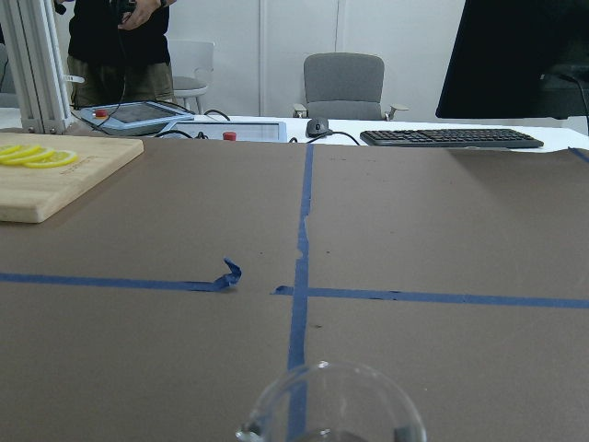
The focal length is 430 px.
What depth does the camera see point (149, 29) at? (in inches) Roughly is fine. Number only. 62
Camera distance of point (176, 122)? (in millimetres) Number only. 1088
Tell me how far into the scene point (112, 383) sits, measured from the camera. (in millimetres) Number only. 221
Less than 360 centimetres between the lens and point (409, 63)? Yes
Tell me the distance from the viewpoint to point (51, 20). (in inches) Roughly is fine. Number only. 23
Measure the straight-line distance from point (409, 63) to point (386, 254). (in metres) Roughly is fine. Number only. 2.32
